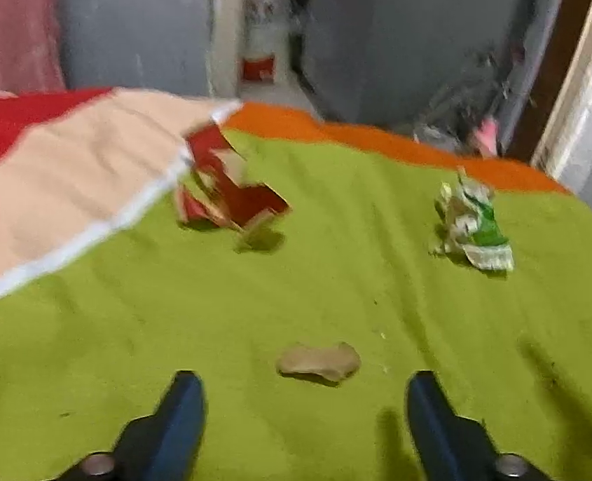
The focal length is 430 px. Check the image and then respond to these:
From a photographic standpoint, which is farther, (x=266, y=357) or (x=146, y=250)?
(x=146, y=250)

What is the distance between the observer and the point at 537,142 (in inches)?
33.90

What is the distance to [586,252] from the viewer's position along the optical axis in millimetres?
235

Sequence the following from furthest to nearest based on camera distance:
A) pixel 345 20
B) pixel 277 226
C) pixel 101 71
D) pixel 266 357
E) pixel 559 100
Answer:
pixel 345 20 > pixel 559 100 > pixel 101 71 > pixel 277 226 > pixel 266 357

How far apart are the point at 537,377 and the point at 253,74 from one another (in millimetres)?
1494

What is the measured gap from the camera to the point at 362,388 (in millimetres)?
143

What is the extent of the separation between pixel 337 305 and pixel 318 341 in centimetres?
2.1

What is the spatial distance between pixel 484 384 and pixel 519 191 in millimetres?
178

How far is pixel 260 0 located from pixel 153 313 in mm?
1436

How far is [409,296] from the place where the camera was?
0.585 ft

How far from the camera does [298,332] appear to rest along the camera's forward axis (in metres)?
0.156

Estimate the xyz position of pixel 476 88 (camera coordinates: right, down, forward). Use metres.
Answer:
(0.480, -0.413, 1.032)

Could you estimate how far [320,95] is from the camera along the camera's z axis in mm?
1312

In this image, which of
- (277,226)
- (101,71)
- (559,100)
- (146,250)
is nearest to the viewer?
(146,250)

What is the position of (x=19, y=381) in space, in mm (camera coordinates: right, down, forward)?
(-84, 41, 105)

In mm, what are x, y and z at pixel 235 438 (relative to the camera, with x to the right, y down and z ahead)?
(-18, 59, 118)

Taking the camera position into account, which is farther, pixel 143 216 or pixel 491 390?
pixel 143 216

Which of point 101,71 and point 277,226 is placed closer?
point 277,226

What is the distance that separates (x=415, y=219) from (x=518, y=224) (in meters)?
0.080

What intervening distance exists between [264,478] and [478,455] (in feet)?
0.204

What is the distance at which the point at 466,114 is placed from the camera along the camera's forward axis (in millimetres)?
1069

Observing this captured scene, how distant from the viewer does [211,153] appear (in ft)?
0.615

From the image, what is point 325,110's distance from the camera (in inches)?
51.27
